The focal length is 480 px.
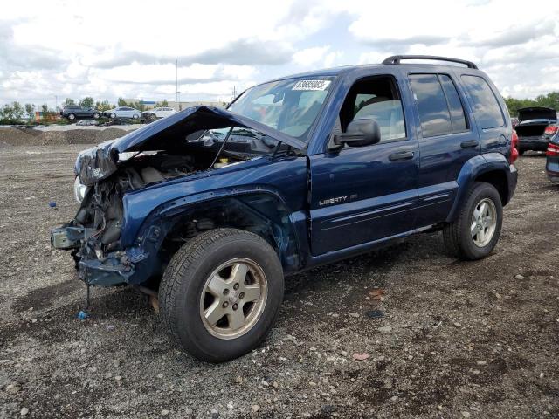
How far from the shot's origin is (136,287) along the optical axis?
333 centimetres

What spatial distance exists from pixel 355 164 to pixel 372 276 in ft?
4.89

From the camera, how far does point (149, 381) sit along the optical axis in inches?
119

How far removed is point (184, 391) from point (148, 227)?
103 centimetres

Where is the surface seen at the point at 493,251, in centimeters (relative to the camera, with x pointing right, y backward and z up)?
(247, -549, -49)

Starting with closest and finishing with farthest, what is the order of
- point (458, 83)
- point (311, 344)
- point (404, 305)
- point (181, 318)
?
point (181, 318) → point (311, 344) → point (404, 305) → point (458, 83)

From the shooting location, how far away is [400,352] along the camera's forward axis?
3.30m

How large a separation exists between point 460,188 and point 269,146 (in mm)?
2093

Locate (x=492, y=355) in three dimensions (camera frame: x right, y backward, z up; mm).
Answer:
(1442, -3227, -992)

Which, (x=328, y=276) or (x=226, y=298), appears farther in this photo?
(x=328, y=276)

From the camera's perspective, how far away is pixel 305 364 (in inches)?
124

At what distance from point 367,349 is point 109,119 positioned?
155ft

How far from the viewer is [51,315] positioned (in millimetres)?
3996

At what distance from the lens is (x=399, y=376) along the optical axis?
9.85 ft

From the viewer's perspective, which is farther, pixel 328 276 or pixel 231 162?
pixel 328 276

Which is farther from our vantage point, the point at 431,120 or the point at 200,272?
the point at 431,120

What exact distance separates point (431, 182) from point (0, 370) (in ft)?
12.2

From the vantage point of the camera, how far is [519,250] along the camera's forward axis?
5.54 metres

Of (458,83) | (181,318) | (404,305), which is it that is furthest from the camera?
(458,83)

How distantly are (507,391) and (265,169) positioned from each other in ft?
6.72

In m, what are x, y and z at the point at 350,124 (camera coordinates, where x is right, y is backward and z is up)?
(0.53, -3.52, 0.63)

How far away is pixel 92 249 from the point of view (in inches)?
135

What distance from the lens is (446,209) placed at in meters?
4.61
